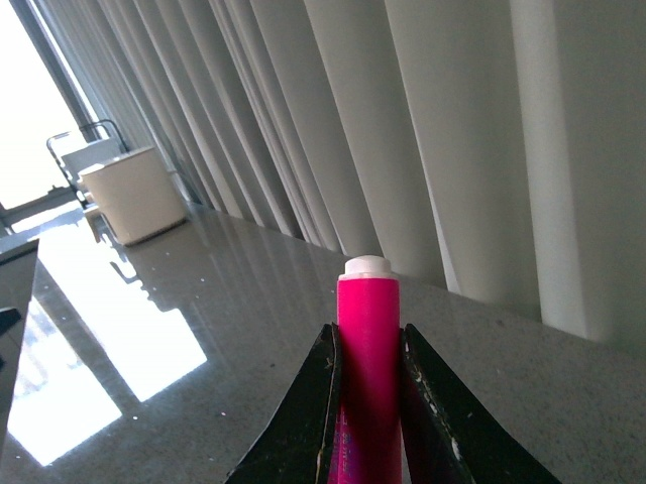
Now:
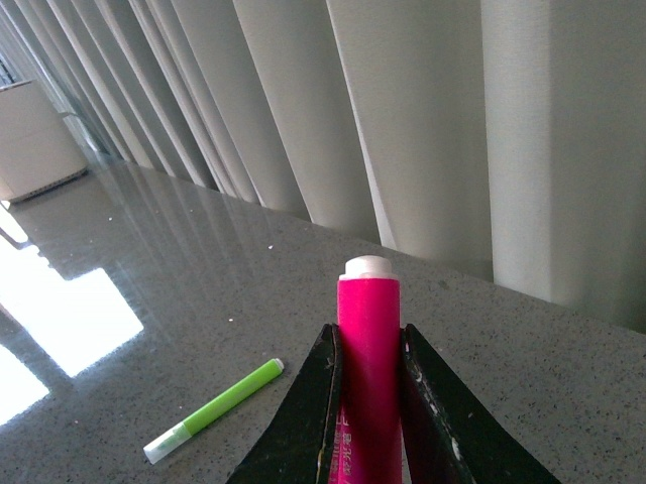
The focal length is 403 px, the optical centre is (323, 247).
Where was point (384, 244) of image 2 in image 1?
[450, 289]
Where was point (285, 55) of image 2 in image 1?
[375, 149]
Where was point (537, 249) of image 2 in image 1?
[572, 297]
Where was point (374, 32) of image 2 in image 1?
[446, 142]
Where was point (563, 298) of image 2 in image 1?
[597, 336]
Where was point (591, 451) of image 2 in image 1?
[611, 444]
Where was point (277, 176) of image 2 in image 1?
[359, 232]
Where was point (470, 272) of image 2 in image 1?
[523, 314]
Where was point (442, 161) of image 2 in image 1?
[497, 229]
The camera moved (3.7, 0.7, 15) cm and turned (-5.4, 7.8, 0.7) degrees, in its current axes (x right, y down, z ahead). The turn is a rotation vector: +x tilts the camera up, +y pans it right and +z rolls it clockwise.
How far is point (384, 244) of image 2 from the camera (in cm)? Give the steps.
Same point in image 1: (450, 289)
Lens distortion: small
Corrected for the turn = (450, 289) rotated by (5.4, -7.8, -0.7) degrees = (392, 249)
Disparity in x = 392 - 384 = 8 px, too small to triangulate
Estimated depth ≈ 51.4 cm
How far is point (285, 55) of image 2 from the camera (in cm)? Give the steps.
Same point in image 1: (375, 149)
Lens distortion: small
Corrected for the turn = (375, 149) rotated by (5.4, -7.8, -0.7) degrees = (319, 108)
Disparity in y = 108 - 55 = 53 px
Pixels from centre = 108 - 247 = -139 px
Depth = (focal length × move down - pixels from centre × move ahead) / disparity = (403 × 0.7 - (-139) × 15) / 53 = (282.1 - (-2085)) / 53 = 2367.1 / 53 = 44.7 cm
